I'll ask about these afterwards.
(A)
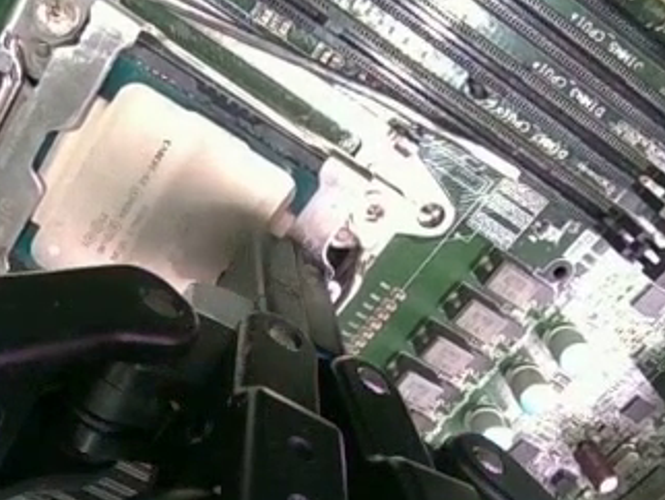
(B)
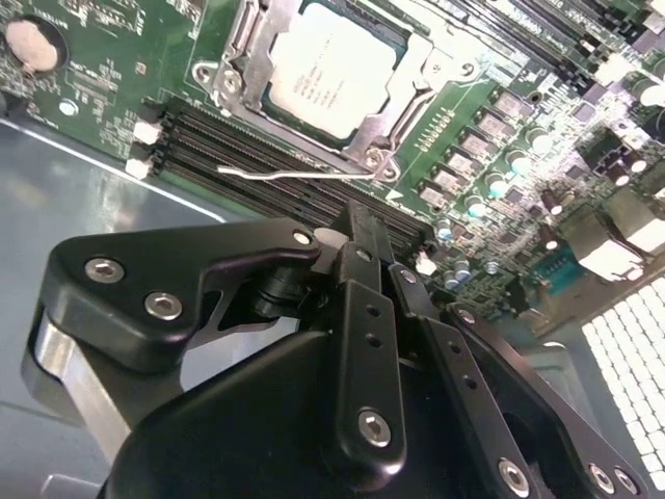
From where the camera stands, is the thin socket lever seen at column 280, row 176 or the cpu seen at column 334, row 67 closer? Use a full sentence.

Measured from the camera, the closer of the thin socket lever seen at column 280, row 176 and the cpu seen at column 334, row 67 is the cpu.

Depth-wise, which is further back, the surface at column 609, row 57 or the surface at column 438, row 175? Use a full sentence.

Of the surface at column 609, row 57 and the surface at column 438, row 175, the camera is farther from the surface at column 438, row 175.

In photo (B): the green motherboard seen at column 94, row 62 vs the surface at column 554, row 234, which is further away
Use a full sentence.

Depth comparison of the green motherboard seen at column 94, row 62 and the surface at column 554, row 234: the farther is the surface at column 554, row 234.

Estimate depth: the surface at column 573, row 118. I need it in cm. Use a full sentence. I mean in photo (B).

The surface at column 573, row 118 appears at a camera distance of 17.6cm.

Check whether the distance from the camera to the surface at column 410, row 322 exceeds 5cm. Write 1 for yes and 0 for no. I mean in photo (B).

1

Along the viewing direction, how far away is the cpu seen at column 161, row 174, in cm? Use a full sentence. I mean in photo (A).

The estimated depth of the cpu seen at column 161, row 174 from the camera is 15.4cm.

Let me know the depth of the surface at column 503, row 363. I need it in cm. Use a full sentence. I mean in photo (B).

The distance between the camera and the surface at column 503, row 363 comes out to 10.4cm.

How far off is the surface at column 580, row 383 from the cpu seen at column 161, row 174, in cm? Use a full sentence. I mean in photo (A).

The segment joining the cpu seen at column 161, row 174 and the surface at column 580, row 383 has a length of 11.0cm.

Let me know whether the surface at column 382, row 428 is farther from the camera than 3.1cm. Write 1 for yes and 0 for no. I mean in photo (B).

1

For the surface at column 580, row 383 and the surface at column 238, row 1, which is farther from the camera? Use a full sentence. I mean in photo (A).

From the camera's viewpoint, the farther of the surface at column 580, row 383 and the surface at column 238, row 1 is the surface at column 580, row 383.

